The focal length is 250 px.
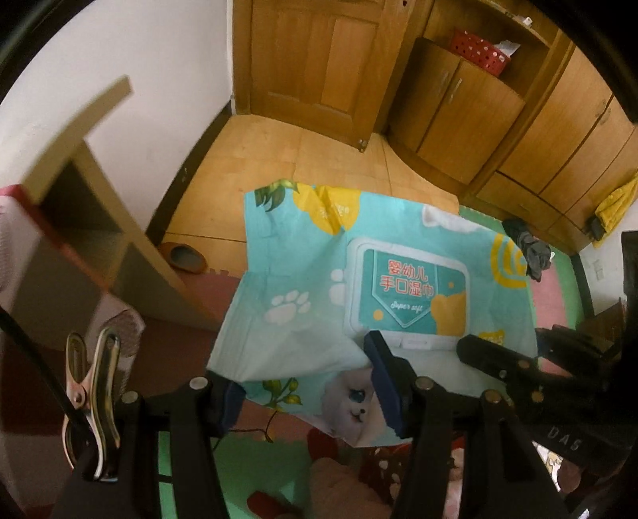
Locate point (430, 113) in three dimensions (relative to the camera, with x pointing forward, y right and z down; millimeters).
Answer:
(919, 602, -783)

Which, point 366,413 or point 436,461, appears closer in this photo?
point 436,461

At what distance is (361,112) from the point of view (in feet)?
3.497

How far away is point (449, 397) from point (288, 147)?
1350mm

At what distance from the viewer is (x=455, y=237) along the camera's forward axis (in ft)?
0.497

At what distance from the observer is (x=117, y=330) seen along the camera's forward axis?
0.165 metres

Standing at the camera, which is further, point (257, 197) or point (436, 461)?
point (257, 197)

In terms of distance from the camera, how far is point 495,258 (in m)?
0.145

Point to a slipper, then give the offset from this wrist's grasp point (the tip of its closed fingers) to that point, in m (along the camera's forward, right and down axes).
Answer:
(182,257), offset (0.693, -0.467, -0.089)

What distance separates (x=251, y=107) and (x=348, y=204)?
157.4 cm

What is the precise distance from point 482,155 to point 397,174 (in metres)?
0.499

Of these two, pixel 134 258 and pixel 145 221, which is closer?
pixel 134 258

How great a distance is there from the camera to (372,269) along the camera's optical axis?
0.136 meters

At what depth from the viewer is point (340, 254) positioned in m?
0.135

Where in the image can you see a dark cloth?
(530, 247)

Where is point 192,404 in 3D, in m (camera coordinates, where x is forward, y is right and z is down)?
(0.064, -0.038, 0.043)

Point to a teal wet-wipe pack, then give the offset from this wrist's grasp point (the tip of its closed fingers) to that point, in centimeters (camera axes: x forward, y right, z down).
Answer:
(310,271), offset (0.0, 0.1, -3.5)

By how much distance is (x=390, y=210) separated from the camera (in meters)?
0.148

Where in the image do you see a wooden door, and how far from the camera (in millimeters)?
(314, 60), 893 millimeters

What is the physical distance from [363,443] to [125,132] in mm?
879

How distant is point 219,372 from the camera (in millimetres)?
82
